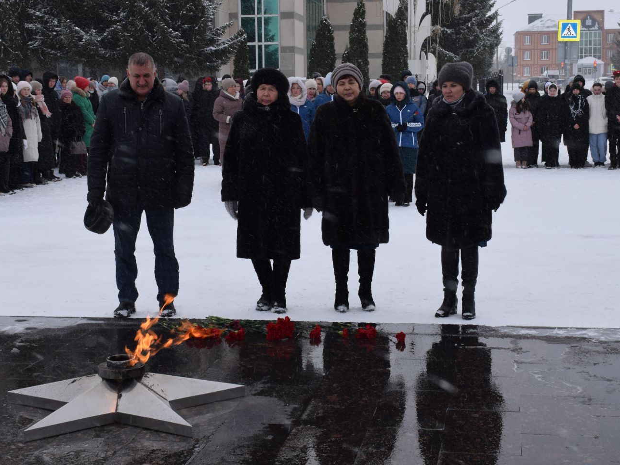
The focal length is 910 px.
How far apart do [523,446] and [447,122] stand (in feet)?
9.64

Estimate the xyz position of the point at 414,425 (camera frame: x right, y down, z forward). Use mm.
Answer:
(499, 922, 4405)

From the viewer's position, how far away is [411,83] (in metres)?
14.7

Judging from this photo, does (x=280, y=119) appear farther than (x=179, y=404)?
Yes

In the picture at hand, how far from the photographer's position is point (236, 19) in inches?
1572

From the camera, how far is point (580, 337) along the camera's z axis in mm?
5966

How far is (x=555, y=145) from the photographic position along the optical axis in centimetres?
1925

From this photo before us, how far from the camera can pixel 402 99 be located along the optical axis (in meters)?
13.5

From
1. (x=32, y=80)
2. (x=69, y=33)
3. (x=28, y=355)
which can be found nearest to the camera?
(x=28, y=355)

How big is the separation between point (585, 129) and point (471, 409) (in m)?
15.7

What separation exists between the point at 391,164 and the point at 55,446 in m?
3.46

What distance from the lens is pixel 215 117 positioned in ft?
53.4

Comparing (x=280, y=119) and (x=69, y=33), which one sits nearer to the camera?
(x=280, y=119)

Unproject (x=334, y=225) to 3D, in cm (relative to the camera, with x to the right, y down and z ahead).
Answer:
(18, -5, 674)

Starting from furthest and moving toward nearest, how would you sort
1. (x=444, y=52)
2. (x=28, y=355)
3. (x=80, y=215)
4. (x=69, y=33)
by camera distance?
(x=444, y=52) → (x=69, y=33) → (x=80, y=215) → (x=28, y=355)

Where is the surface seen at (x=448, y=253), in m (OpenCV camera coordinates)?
(1.01, 0.15, 6.69)

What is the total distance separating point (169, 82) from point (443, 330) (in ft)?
47.4

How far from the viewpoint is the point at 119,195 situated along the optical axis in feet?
21.7

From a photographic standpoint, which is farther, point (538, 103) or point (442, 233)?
point (538, 103)

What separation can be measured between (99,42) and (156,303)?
975 inches

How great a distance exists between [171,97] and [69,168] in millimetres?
12217

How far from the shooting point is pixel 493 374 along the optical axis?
5.18m

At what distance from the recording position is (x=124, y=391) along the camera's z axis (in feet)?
15.4
